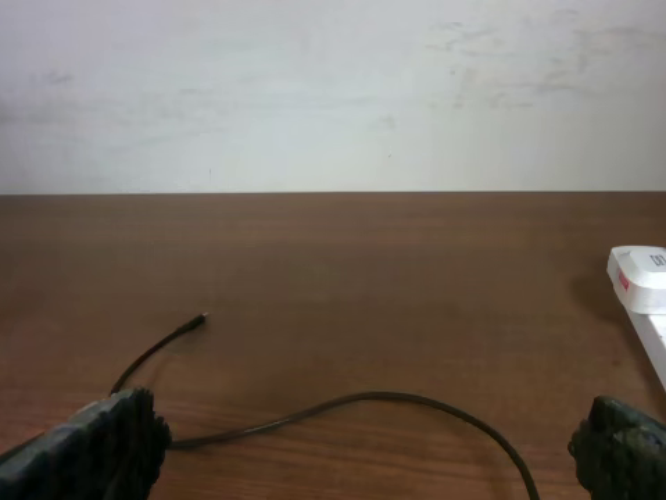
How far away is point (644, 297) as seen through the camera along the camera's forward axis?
1.022 ft

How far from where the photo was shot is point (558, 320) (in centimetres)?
36.1

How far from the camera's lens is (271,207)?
63.2cm

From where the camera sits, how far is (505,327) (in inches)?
14.26

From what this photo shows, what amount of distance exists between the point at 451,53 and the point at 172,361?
452mm

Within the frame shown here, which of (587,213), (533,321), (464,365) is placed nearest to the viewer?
(464,365)

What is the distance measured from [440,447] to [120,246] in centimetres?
46.3

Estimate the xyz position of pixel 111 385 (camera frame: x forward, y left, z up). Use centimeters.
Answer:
(36.2, 16.9, -10.4)

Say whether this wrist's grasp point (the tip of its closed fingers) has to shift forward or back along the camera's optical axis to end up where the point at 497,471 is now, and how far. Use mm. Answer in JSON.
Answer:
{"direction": "forward", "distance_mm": 161}

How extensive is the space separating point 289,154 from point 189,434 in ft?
1.377

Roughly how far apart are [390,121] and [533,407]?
0.409 metres

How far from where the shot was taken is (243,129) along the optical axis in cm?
63.7

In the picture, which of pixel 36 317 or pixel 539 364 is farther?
pixel 36 317

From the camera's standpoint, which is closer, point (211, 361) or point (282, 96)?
point (211, 361)

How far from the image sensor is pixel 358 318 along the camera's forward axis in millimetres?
395

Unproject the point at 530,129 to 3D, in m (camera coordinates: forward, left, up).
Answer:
(0.552, -0.253, 0.154)

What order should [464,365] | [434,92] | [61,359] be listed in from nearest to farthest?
[464,365], [61,359], [434,92]

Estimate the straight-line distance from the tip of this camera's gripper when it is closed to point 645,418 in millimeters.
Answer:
51

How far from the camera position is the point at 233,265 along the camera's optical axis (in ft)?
1.650

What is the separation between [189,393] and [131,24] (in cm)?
49.4

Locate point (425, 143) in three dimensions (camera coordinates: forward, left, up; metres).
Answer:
(0.592, -0.124, 0.142)

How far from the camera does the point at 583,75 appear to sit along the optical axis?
50.8 centimetres

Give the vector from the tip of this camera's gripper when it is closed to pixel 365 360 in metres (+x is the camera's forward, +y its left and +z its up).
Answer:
(0.255, -0.018, -0.051)

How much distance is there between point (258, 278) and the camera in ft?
1.553

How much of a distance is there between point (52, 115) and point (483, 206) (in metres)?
0.630

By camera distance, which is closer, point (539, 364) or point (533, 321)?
point (539, 364)

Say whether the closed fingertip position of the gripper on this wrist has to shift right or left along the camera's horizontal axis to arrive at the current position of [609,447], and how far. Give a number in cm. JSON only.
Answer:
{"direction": "right", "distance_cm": 4.3}
